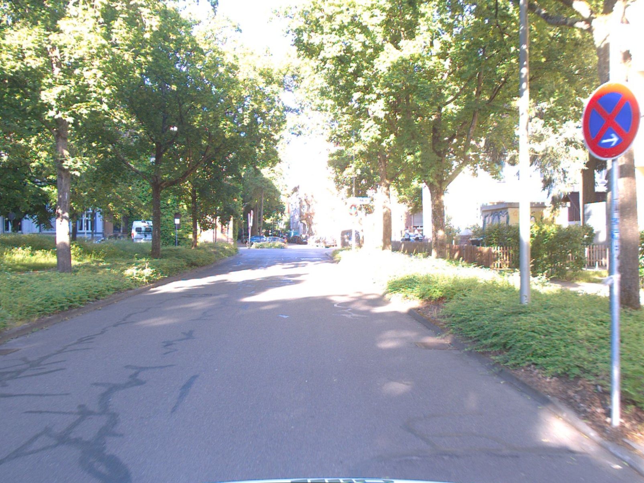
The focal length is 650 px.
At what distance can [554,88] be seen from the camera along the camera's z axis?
1586 cm

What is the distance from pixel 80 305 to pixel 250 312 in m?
3.75

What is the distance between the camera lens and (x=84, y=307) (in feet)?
45.8

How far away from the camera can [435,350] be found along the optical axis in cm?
911

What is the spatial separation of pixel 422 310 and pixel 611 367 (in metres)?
7.48

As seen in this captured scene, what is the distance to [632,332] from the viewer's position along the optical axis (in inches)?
270

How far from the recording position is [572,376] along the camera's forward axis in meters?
6.61

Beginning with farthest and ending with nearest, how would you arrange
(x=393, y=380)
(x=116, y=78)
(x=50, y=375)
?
(x=116, y=78), (x=50, y=375), (x=393, y=380)

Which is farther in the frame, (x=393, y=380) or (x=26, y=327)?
(x=26, y=327)

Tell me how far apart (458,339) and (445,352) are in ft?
2.46

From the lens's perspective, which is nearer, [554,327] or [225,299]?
[554,327]

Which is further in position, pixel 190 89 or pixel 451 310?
pixel 190 89

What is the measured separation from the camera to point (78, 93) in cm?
1757

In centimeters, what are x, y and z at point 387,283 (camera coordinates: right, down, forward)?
(188, 116, 1880)

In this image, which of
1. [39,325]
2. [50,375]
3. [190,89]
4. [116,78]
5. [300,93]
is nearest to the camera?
[50,375]

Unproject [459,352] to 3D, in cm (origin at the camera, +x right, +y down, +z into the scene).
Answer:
(190, 146, 903)

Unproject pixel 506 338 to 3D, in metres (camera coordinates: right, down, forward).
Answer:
(2.25, 1.13, 7.97)

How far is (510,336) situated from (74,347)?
6177mm

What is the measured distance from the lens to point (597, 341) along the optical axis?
7.08m

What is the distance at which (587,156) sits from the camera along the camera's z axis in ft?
101

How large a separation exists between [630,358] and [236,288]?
14.5 m

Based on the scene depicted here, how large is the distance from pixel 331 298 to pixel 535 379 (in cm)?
982

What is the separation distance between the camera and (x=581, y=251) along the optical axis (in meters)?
26.4
